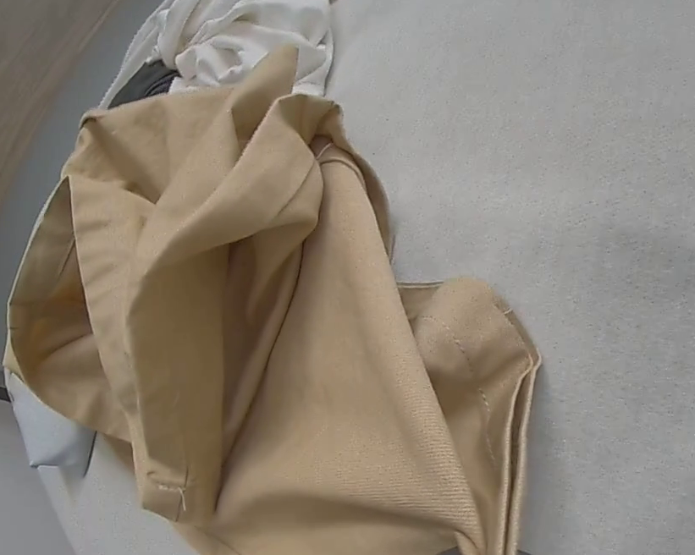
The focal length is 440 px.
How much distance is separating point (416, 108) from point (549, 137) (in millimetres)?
79

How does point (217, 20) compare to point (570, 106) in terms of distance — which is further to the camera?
point (217, 20)

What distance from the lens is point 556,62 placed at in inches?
6.47

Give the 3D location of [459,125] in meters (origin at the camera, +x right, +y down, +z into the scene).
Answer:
(0.047, -0.069, 0.188)

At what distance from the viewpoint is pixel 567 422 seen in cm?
11.3

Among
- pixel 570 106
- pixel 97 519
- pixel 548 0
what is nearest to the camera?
pixel 570 106

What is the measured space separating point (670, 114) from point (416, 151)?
0.111 meters

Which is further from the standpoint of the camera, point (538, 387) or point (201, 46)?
point (201, 46)

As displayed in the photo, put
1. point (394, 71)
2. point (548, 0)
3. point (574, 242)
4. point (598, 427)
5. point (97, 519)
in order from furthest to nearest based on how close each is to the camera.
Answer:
point (97, 519), point (394, 71), point (548, 0), point (574, 242), point (598, 427)

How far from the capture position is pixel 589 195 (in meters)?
0.133

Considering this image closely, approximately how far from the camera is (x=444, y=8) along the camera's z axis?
23.3cm

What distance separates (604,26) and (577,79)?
0.033 meters

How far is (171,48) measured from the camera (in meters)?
0.354

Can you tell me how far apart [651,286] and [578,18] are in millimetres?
136

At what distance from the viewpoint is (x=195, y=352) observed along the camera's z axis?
142 millimetres

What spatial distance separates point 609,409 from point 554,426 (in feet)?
0.059

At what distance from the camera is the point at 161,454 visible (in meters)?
0.142

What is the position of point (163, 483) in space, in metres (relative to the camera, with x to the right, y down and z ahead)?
(-0.068, 0.069, 0.145)

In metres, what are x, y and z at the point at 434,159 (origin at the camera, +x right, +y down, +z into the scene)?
(0.037, -0.053, 0.190)

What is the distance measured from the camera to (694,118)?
0.115 meters

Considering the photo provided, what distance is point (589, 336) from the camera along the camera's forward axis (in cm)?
11.8

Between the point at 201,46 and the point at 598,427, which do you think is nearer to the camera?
the point at 598,427

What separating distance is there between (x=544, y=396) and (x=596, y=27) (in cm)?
16.0
